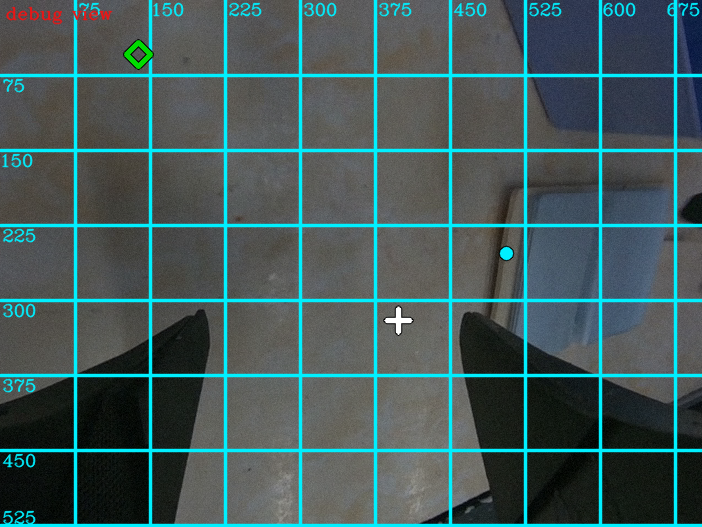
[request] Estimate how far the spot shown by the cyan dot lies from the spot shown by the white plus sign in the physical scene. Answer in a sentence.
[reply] They're about 6.8 cm apart.
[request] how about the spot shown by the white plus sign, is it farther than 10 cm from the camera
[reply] Yes
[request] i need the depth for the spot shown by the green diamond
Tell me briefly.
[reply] Roughly 14.6 cm.
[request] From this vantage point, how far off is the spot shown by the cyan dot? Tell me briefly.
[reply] 24.8 cm.
